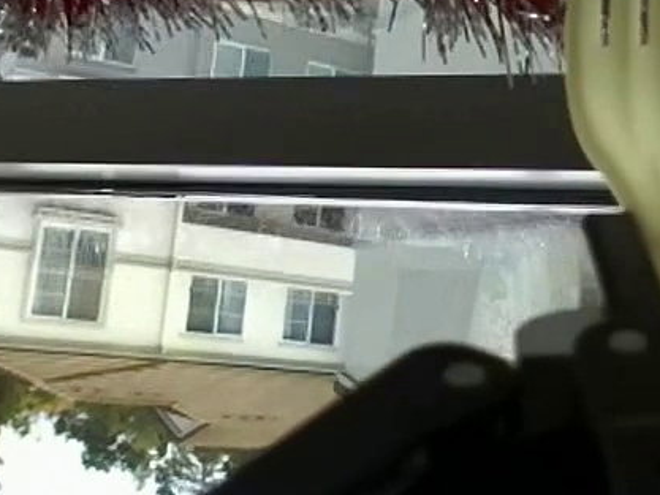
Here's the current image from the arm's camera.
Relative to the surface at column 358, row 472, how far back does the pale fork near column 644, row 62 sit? approx. 6.3 centimetres
